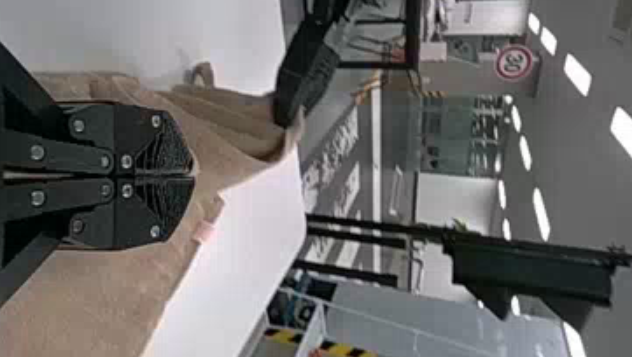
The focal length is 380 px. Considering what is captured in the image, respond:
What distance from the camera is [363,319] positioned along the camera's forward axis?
2.541 meters

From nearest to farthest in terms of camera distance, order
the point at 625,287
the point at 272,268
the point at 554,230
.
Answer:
1. the point at 272,268
2. the point at 625,287
3. the point at 554,230

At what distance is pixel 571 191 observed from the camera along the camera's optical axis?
5106mm

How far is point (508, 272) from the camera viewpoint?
1.904 metres

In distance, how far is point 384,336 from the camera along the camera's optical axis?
7.920ft

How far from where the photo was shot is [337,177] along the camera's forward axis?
4.120 meters

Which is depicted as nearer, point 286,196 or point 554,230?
point 286,196

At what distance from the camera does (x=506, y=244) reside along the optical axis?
6.343 ft

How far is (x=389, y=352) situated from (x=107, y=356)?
2232 millimetres

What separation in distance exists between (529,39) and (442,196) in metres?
4.961

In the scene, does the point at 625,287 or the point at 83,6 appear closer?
the point at 83,6

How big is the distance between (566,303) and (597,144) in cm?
348.6

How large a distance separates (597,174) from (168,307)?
17.321ft

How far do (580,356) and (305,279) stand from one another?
12.799ft

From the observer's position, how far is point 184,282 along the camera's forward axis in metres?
0.494

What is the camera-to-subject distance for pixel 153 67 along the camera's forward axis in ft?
1.455

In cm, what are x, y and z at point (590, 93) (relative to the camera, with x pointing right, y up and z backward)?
(341.8, 105.7, -462.8)

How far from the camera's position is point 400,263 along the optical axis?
32.142ft

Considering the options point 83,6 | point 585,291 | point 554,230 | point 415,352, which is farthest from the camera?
point 554,230

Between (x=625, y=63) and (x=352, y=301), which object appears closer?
(x=352, y=301)

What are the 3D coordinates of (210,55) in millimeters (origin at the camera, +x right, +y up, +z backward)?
(-149, 175, -538)

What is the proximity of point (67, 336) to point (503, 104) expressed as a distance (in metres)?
9.511

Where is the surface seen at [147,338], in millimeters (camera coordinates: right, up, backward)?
(-185, -176, -420)
